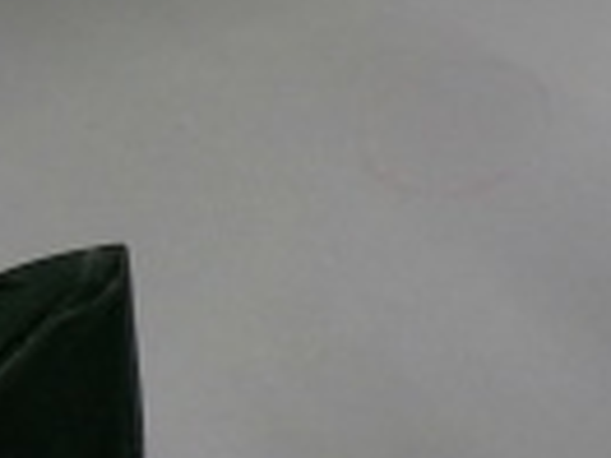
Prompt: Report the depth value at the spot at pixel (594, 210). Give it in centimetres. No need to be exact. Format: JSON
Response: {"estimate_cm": 18}

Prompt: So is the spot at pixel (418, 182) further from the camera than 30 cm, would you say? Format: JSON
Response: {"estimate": false}

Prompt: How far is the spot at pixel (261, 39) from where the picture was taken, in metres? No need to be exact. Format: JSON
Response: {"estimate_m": 0.24}

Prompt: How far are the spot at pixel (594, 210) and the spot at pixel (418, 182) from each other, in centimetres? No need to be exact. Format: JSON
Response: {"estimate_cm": 4}

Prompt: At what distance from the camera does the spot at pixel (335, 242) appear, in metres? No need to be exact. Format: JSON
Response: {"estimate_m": 0.19}

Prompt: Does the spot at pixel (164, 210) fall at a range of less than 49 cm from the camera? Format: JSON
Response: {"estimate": true}

